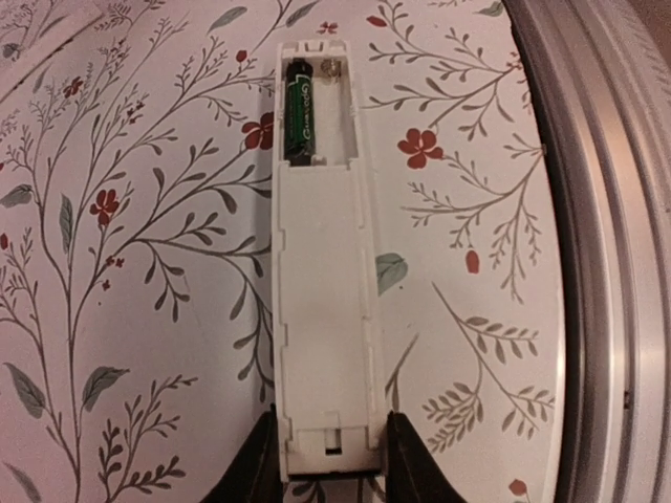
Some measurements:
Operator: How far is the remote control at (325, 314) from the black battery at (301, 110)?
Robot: approx. 6.7 cm
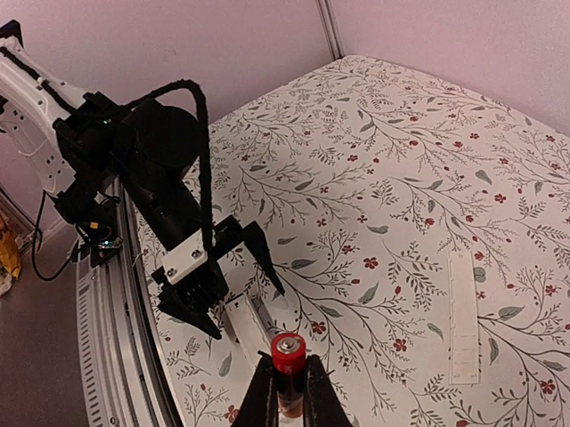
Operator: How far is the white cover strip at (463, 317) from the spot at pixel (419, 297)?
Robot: approx. 5.3 cm
